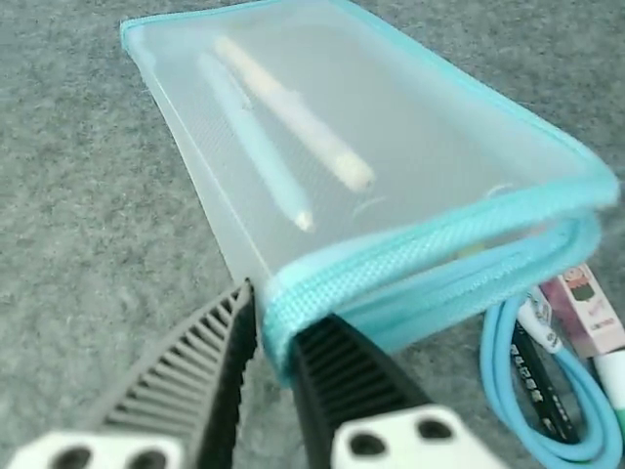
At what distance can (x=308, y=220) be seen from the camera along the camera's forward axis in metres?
0.19

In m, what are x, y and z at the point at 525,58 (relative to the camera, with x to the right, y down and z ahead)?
(0.119, -0.101, 0.246)

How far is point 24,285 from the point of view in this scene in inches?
7.85

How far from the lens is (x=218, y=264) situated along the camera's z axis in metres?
0.20

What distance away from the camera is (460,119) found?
220mm

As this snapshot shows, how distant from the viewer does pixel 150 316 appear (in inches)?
7.44

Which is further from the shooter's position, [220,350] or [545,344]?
[545,344]

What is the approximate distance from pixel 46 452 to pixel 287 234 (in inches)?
4.76

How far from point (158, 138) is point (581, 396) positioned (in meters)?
0.23

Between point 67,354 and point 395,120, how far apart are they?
185 millimetres

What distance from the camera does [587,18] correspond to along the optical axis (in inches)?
10.02

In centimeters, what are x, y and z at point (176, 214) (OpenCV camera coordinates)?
(-6.6, -1.2, 21.5)

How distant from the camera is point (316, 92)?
9.26 inches

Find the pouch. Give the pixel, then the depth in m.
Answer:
(391, 166), 0.206 m

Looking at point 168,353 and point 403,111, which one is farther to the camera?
point 403,111

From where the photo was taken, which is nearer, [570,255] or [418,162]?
[570,255]

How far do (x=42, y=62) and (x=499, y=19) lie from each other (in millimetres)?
271

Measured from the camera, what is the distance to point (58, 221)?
214mm
